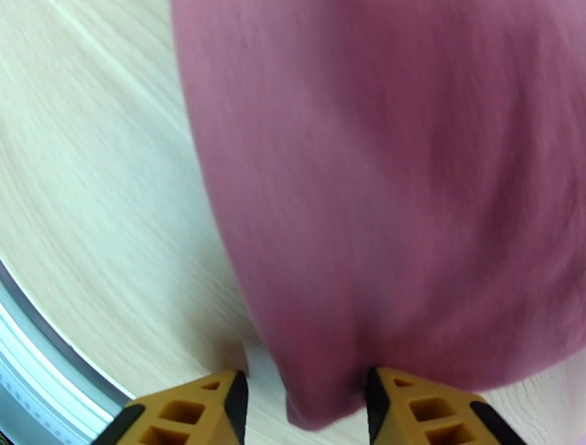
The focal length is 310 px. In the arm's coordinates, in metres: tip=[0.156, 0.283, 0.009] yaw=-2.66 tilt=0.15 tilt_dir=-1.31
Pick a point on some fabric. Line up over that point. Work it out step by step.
Fabric: pixel (391, 147)
Where the gripper would land: (309, 382)
Gap right in the image ≈ 0.020 m
Gap up in the image ≈ 0.072 m
Image right, in the arm's axes = (cos(yaw), sin(yaw)) = (cos(-2.66), sin(-2.66)) = (-0.886, -0.463)
Image up, in the arm's axes = (-sin(yaw), cos(yaw)) = (0.463, -0.886)
Move = gap right × image right + gap up × image up = 0.020 × (-0.886, -0.463) + 0.072 × (0.463, -0.886) = (0.016, -0.073) m
Target = tip + move = (0.156, 0.283) + (0.016, -0.073) = (0.172, 0.210) m
Distance to move = √(0.016² + (-0.073)²) = 0.075 m
Lined up before moving (within 0.02 m)? 0.075 ≥ 0.02, so no
